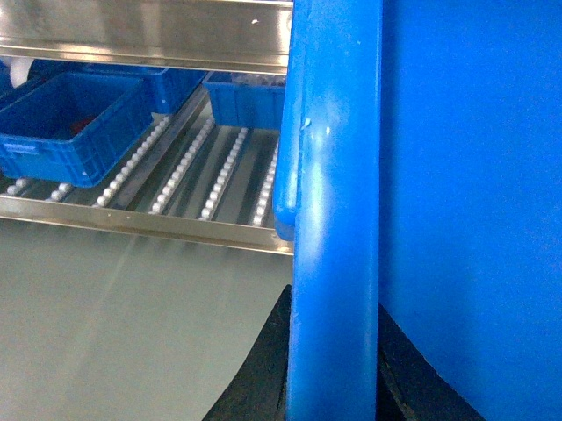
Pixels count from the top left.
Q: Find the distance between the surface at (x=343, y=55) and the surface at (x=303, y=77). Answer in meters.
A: 0.009 m
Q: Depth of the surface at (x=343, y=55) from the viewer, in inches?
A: 2.8 in
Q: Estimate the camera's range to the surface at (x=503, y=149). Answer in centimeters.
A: 23.0 cm
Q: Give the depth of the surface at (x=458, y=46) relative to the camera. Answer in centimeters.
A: 24.4 cm
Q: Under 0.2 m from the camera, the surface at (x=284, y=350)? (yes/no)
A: yes
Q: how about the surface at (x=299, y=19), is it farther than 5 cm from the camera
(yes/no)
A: yes
